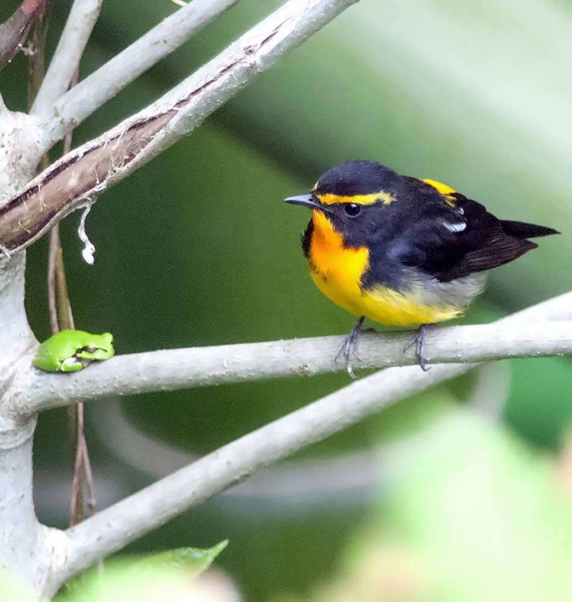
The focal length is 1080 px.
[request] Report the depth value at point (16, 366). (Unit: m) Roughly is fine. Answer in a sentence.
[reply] It's about 0.43 m away.
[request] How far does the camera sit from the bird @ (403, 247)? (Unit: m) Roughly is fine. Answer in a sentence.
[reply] The bird @ (403, 247) sits about 0.43 m away.
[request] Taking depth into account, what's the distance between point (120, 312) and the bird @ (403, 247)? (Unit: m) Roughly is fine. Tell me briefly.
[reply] Straight line: 0.21 m.
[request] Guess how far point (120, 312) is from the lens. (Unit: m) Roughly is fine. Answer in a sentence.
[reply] I'd say 0.58 m.
